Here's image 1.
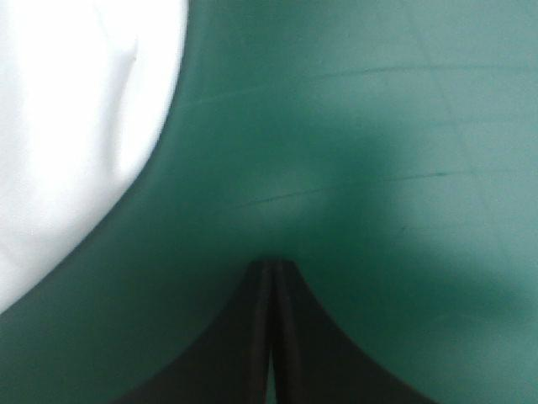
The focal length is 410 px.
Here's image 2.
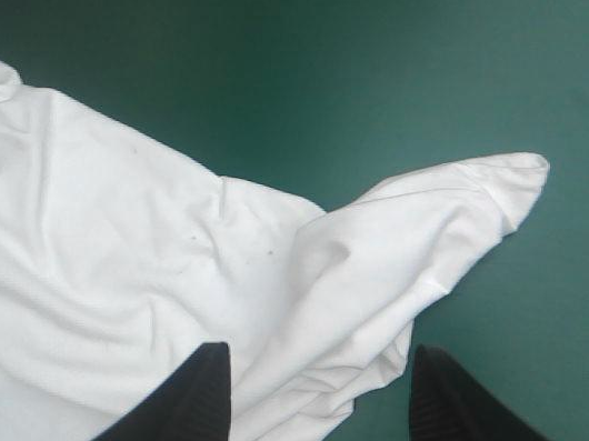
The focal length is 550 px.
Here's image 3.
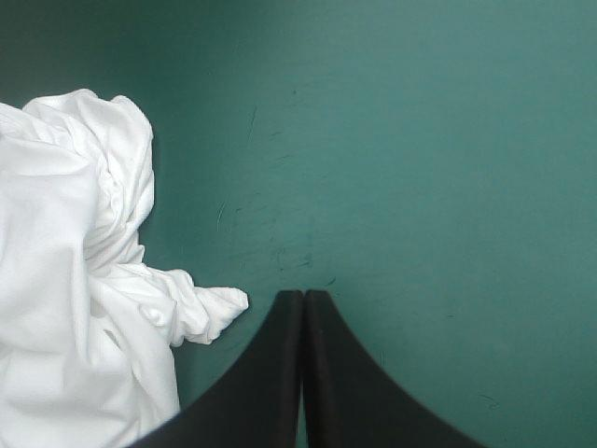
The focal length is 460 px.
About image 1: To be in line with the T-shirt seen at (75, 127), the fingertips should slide 6 centimetres left.
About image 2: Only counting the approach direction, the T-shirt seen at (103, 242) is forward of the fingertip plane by 25 centimetres.
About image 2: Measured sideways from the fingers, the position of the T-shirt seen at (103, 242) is 15 centimetres left.
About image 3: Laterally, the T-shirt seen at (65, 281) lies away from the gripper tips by 15 centimetres left.
